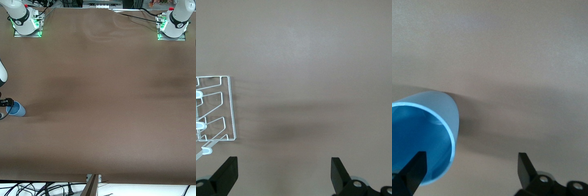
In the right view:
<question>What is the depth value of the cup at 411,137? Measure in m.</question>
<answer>It's roughly 0.187m from the lens.</answer>
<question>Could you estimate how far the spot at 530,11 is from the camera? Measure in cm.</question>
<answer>Somewhere near 20.1cm.</answer>
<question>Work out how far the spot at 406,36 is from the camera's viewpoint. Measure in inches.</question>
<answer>Depth: 7.8in.</answer>
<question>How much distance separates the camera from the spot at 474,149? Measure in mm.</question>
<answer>240mm or so.</answer>
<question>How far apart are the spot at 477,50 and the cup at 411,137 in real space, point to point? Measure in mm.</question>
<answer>136mm</answer>
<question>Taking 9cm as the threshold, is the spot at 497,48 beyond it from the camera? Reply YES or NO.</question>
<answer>YES.</answer>
